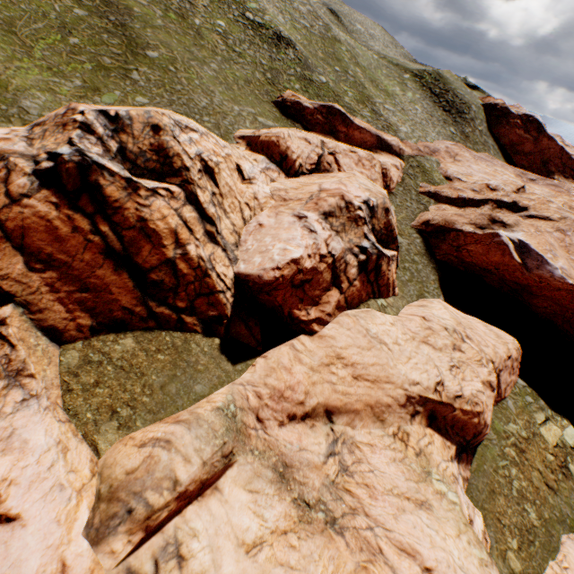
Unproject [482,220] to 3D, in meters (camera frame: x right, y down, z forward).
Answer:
(20.41, -6.96, 29.89)

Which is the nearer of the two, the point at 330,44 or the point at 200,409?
the point at 200,409

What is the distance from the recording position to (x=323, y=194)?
868 inches

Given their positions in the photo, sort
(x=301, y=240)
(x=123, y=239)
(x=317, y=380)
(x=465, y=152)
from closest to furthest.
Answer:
(x=123, y=239) → (x=317, y=380) → (x=301, y=240) → (x=465, y=152)

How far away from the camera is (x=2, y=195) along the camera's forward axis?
1245cm

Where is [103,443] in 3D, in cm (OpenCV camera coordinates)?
(-818, 698, 1280)

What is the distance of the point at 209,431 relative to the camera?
13203mm

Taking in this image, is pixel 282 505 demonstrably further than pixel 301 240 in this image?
No

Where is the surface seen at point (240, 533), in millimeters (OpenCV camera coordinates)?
(-1910, 10180, 11867)

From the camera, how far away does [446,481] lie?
15.2 m

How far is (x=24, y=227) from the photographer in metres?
12.7

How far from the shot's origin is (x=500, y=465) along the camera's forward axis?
66.4 ft

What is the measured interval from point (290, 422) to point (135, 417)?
25.5 feet

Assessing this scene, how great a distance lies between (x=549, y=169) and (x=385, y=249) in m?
60.6

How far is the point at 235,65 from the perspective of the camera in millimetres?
34219

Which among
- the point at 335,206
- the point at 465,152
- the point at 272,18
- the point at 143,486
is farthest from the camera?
the point at 465,152

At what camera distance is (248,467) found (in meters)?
14.0

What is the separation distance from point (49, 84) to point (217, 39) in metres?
22.1

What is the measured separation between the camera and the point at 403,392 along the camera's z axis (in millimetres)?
17703

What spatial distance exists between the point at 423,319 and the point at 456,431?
7740 millimetres

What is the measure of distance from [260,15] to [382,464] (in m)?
54.2

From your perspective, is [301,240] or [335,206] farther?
[335,206]

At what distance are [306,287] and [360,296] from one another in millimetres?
4987
